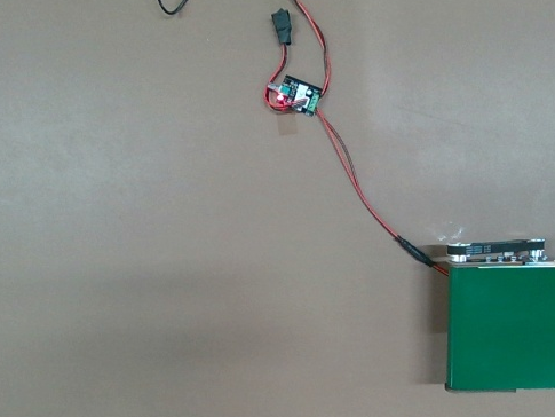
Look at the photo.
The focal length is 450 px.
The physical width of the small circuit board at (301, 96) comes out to 0.03 meters.
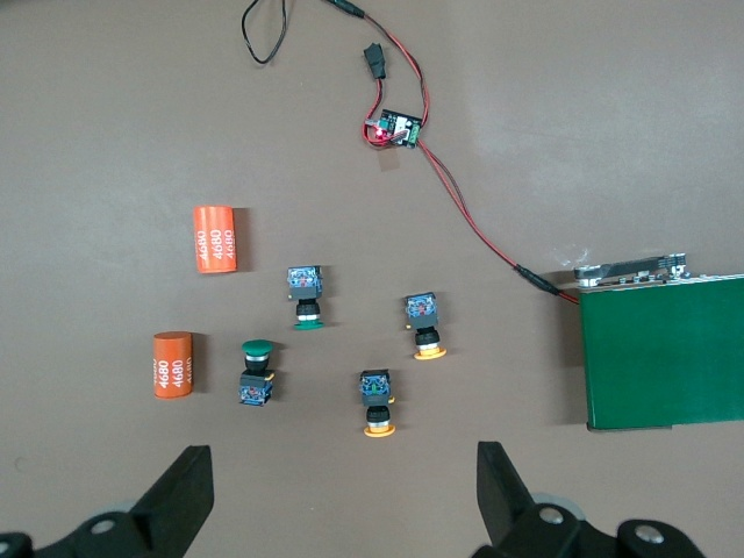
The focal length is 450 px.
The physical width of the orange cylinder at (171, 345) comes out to 0.04 meters.
